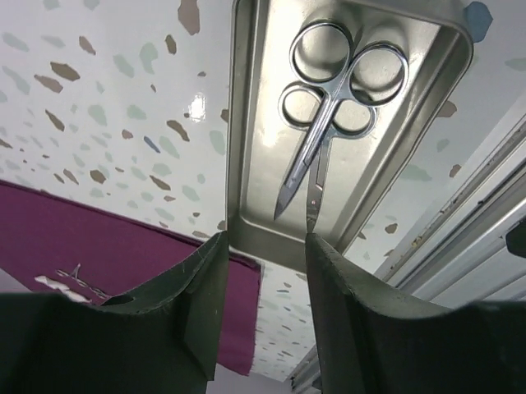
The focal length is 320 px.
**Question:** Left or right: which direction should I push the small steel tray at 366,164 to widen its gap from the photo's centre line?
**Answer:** right

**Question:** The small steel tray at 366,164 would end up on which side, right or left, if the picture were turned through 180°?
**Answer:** left

